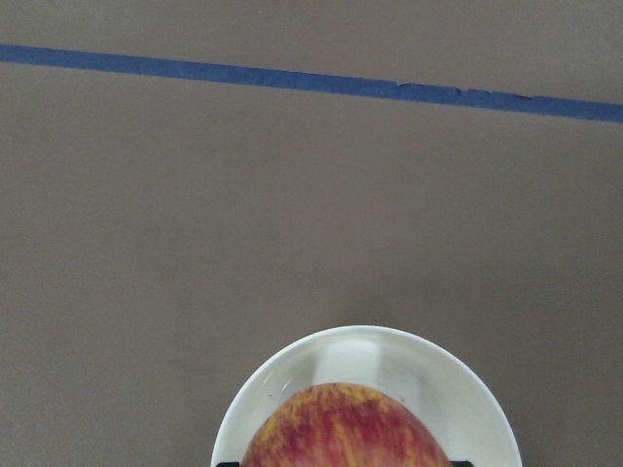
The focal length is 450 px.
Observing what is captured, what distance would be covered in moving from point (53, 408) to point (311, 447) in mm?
155

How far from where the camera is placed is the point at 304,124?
23.2 centimetres

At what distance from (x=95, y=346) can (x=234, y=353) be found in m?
0.069

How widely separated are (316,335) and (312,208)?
0.215 feet

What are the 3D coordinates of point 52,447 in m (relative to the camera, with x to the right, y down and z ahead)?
(-0.127, 0.103, 0.221)

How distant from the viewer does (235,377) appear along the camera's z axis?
221mm

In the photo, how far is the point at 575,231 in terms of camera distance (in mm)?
223

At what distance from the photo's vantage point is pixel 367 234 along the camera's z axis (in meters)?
0.226

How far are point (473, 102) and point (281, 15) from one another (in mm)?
110

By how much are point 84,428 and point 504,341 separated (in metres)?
0.209

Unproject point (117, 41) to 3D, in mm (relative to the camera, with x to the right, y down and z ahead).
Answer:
(-103, -104, 240)

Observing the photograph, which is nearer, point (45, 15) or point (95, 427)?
point (95, 427)

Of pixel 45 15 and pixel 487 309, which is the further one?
pixel 45 15

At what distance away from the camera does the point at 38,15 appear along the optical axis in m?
0.243

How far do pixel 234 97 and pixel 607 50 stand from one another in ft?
0.634

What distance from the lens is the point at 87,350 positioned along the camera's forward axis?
22.5 centimetres

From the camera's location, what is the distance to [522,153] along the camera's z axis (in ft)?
0.746

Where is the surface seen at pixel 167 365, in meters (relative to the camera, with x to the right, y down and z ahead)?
(-0.071, 0.064, 0.223)

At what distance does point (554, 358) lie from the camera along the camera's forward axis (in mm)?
217

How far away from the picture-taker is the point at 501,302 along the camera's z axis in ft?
0.723
